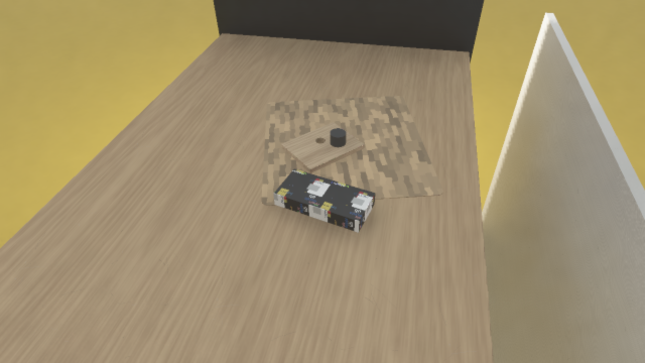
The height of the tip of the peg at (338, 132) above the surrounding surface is 2.6 cm.
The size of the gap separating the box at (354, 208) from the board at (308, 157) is 3.1 cm.
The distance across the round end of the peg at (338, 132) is 3.5 cm.
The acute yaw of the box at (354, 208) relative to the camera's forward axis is 63 deg.
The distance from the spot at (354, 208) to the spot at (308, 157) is 19.2 cm.
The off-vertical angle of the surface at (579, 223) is 0 deg.
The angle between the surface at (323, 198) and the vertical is 90 deg.
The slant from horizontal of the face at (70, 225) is 0 deg.
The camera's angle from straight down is 49 deg.
